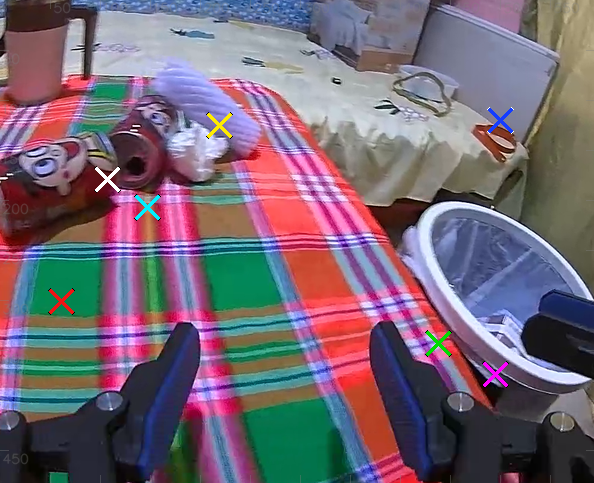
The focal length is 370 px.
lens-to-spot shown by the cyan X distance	25 cm
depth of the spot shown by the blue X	109 cm
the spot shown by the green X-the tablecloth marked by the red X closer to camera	the tablecloth marked by the red X
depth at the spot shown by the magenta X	23 cm
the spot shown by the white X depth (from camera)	22 cm
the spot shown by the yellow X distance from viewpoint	30 cm
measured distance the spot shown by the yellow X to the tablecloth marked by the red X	19 cm
